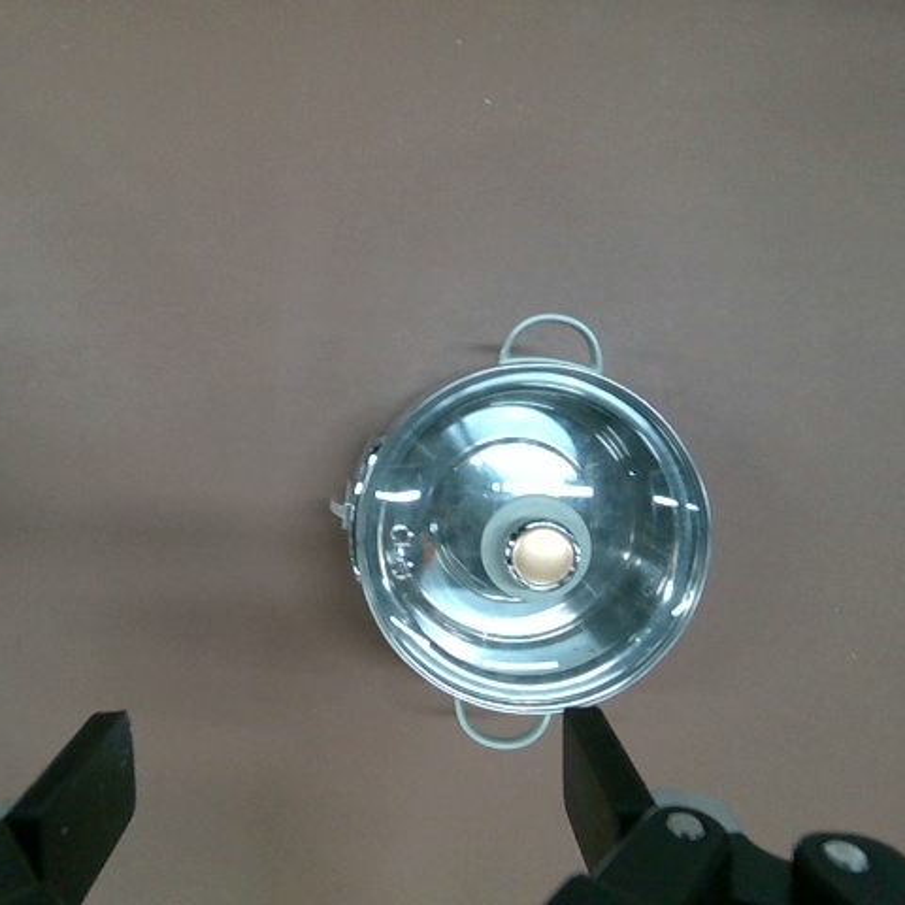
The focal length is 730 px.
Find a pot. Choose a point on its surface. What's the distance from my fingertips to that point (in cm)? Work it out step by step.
Where the fingertips would meet: at (348, 721), depth ≈ 16.4 cm
Pot: at (525, 517), depth ≈ 45.5 cm
Ahead = object depth − fingertip depth = 45.5 − 16.4 = 29.1 cm
Right of the fingertips ≈ 9.0 cm
Down from the fingertips ≈ -2.1 cm
Distance = √(ahead² + right² + down²) = √(29.1² + 9.0² + (-2.1)²) = 30.5 cm
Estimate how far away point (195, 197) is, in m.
0.62
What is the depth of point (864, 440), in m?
0.61
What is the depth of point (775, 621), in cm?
62.3
